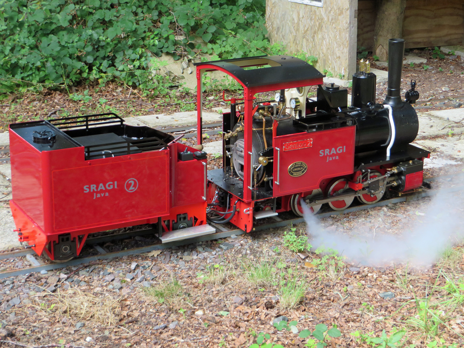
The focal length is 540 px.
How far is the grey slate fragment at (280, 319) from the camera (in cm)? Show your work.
Opposite edges: (272, 321), (287, 318)
Actual size ≈ 15.1 cm
Apparent size = √((287 − 272)² + (321 − 318)²) = 15 px
Distance from the camera = focal length × actual size / apparent size = 540 × 15.1 / 15 = 543.6 cm
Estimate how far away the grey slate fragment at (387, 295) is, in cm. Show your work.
Opposite edges: (379, 296), (394, 294)
Actual size ≈ 15.1 cm
Apparent size = √((394 − 379)² + (296 − 294)²) = 15 px
Distance from the camera = focal length × actual size / apparent size = 540 × 15.1 / 15 = 543.6 cm
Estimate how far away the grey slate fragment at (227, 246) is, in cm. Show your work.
Opposite edges: (219, 244), (233, 247)
Actual size ≈ 17.4 cm
Apparent size = √((233 − 219)² + (247 − 244)²) = 14 px
Distance from the camera = focal length × actual size / apparent size = 540 × 17.4 / 14 = 671.1 cm
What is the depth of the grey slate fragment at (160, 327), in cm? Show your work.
Opposite edges: (153, 329), (167, 325)
Actual size ≈ 13.6 cm
Apparent size = √((167 − 153)² + (329 − 325)²) = 15 px
Distance from the camera = focal length × actual size / apparent size = 540 × 13.6 / 15 = 489.6 cm
